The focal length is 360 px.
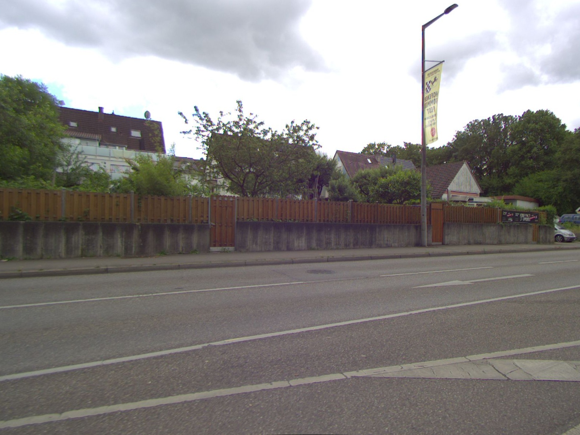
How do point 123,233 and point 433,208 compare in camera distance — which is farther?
point 433,208

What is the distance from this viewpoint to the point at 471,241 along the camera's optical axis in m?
20.4

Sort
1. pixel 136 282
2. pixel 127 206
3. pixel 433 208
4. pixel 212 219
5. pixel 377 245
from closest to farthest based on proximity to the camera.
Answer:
1. pixel 136 282
2. pixel 127 206
3. pixel 212 219
4. pixel 377 245
5. pixel 433 208

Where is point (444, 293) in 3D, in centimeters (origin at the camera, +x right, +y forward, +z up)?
(315, 710, -148)

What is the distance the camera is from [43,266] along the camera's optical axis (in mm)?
8820

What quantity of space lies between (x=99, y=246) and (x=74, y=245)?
67 cm

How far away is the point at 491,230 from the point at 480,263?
11.4 meters

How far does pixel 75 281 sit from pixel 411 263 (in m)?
9.28

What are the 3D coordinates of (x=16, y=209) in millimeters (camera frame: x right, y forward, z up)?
(-7889, 10811, 219)

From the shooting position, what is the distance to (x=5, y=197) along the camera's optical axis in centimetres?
1075

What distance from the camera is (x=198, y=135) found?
19.1 metres

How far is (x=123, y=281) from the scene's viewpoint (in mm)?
7818

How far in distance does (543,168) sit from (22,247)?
215 feet

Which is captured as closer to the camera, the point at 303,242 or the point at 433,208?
the point at 303,242

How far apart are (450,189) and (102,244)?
136 ft

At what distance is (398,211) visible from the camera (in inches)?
706

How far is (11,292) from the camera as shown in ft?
22.0

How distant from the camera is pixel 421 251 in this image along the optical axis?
14.4 metres

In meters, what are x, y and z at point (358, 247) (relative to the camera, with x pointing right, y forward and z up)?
(2.98, 15.28, -1.24)

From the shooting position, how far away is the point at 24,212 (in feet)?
35.8

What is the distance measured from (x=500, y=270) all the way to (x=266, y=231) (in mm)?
8279

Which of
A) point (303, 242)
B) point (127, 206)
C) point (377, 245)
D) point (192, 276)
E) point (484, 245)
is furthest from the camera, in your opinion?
point (484, 245)

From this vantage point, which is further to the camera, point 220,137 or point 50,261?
point 220,137
